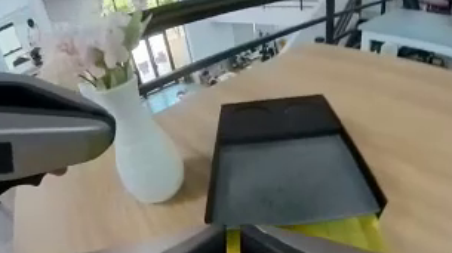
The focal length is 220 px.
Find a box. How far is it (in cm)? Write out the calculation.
Location: (286, 164)
Edge pixels: (211, 168), (362, 156)
Size in pixels = sqrt((362 - 211)^2 + (168 - 156)^2) = 151 px
Actual size ≈ 20.7 cm
Depth = focal length * actual size / size in pixels = 220 * 20.7 / 151 = 30.2 cm
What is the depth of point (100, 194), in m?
0.377
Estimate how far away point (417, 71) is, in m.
0.620
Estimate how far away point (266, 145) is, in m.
0.334
